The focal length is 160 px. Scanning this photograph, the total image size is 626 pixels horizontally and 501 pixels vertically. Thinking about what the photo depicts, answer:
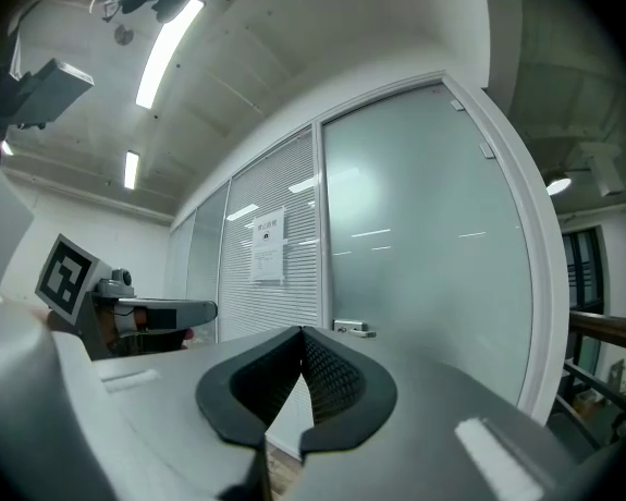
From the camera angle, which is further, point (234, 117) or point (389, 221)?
point (234, 117)

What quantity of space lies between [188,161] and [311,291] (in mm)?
3665

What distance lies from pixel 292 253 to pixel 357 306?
43.8cm

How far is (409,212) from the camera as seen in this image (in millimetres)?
622

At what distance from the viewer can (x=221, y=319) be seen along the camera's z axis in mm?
1231

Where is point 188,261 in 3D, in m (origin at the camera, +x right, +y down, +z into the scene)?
(-1.743, 0.162, 1.971)

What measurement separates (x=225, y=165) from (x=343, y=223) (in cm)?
181.3

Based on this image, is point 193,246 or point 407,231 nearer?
point 407,231

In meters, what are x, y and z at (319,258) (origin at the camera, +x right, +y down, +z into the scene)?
(0.032, 0.039, 0.790)

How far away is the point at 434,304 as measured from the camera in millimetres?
518

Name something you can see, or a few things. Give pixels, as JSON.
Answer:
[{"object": "handle", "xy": [355, 331]}]

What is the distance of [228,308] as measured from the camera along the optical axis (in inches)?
46.75

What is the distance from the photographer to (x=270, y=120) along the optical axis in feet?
4.436

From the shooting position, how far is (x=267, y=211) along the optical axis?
108.5 cm

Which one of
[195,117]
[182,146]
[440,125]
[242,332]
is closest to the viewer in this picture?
[440,125]

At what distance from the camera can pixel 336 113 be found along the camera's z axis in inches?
34.94

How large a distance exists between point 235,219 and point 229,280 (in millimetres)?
524

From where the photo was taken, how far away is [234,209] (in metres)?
1.374
